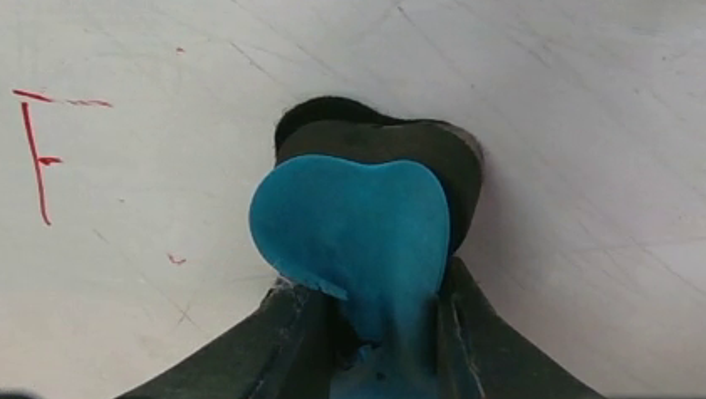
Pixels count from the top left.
<question>Would point (473, 357) be more than 0.2 m from the camera in this shot?
(A) No
(B) Yes</question>
<answer>(A) No</answer>
<question>From where the camera is, is point (61, 366) the more distant one compared to point (686, 150)?
(A) Yes
(B) No</question>
<answer>(A) Yes</answer>
<question>Tell me how far it is between point (572, 262) and point (61, 366).
(A) 0.305 m
(B) 0.149 m</question>
<answer>(B) 0.149 m</answer>
<question>From the camera's viewpoint, is point (572, 262) closer in than point (290, 205)?
(A) Yes
(B) No</question>
<answer>(B) No</answer>
<question>I'd like to know the distance between point (686, 150) and point (290, 205).
(A) 0.068 m
(B) 0.216 m
(C) 0.121 m</question>
<answer>(A) 0.068 m</answer>
